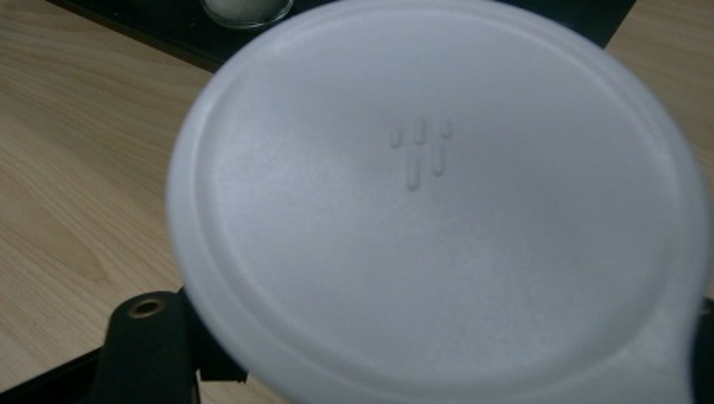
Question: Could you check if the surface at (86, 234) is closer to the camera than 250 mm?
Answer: yes

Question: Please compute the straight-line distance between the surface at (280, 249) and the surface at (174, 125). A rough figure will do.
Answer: My estimate is 184 mm.

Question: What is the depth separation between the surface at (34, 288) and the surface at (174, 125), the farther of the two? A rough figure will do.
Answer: I'd say 47 mm.

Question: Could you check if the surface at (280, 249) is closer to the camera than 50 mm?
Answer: no

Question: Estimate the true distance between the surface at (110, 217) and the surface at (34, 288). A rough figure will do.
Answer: Around 44 mm, point to point.

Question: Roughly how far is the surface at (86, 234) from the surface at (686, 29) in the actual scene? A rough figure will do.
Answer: About 389 mm.

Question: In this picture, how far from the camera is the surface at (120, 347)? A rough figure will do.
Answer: Roughly 61 mm.

